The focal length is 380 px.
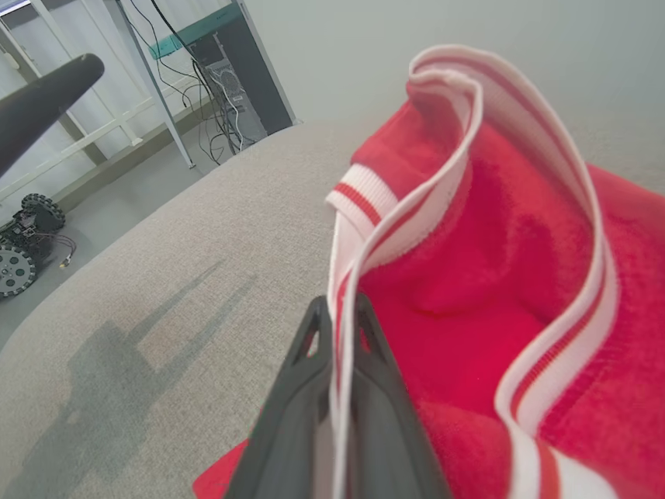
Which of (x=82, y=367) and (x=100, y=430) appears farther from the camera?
(x=82, y=367)

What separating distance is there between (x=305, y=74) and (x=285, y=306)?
0.75 m

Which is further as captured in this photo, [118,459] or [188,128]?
[188,128]

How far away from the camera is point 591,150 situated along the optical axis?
0.792 feet

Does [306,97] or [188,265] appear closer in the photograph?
[188,265]

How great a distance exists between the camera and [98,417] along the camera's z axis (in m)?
0.23

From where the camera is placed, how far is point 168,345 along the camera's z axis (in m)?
0.25

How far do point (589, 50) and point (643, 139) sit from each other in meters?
0.33

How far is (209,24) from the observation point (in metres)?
1.20

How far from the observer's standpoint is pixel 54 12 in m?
1.95

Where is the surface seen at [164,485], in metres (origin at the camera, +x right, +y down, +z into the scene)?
(-0.080, 0.112, 0.174)

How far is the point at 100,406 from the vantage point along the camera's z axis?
23.8 cm

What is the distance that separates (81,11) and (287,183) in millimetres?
2350

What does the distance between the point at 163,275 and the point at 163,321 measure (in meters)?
0.07

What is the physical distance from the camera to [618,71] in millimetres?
475

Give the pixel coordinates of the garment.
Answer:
[652, 312]

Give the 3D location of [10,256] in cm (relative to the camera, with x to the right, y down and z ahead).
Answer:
(-128.3, 2.7, 149.9)

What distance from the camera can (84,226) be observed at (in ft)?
5.66
